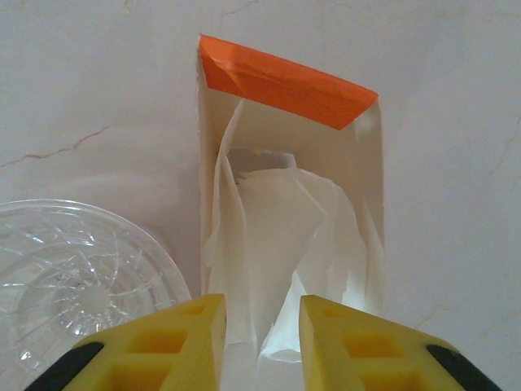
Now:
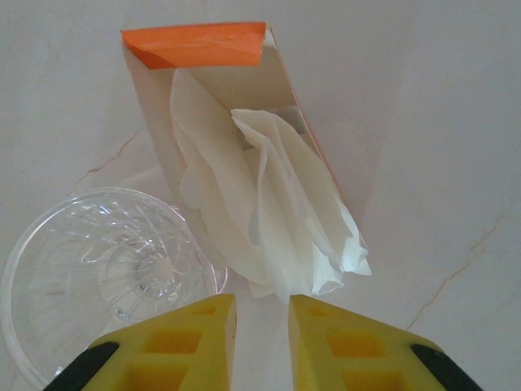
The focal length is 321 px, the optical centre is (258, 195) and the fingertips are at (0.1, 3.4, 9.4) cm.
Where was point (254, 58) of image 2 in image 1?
[341, 122]
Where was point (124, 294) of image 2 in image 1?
[39, 330]
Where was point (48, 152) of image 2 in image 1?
out of view
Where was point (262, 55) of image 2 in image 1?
[352, 123]
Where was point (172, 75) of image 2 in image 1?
[237, 104]
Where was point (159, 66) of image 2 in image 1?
[222, 88]
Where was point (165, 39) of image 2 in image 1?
[250, 64]
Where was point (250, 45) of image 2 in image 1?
[346, 109]
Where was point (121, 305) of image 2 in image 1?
[32, 344]
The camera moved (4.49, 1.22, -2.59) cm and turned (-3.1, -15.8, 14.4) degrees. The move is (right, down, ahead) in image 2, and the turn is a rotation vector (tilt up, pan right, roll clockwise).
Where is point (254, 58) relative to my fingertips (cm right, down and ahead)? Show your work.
Match in image 1: (341, 122)
Lens distortion: small
Corrected for the turn = (341, 122) rotated by (3.1, 15.8, -14.4) degrees = (420, 61)
Shift in x = 420 - 254 = 166 px
Pixels from centre = 420 - 258 = 162 px
Depth = (focal length * move right - pixels from centre * move ahead) / shift = (321 * 4.49 - 162 * (-2.59)) / 166 = (1441.29 - (-419.58)) / 166 = 1860.87 / 166 = 11.2 cm
Right of the camera = (x - centre x) * depth / focal length = (254 - 258) * 11.2 / 321 = -0.1 cm
Down from the camera = (y - centre y) * depth / focal length = (58 - 195) * 11.2 / 321 = -4.8 cm
From the fingertips = (right, down, depth) - fingertips = (-0.1, -4.8, 11.2) - (0.1, 3.4, 9.4) = (-0.2, -8.2, 1.8) cm
Is that point where the fingertips would close? no
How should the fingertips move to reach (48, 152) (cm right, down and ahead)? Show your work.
Match in image 1: out of view, so can't triangulate
Estimated depth ≈ 24.0 cm
Right of the camera ≈ -15.9 cm
Down from the camera ≈ -3.2 cm
From the fingertips = (right, down, depth) - fingertips = (-15.9, -3.2, 24.0) - (0.1, 3.4, 9.4) = (-16.0, -6.6, 14.6) cm
Is that point where the fingertips would close? no
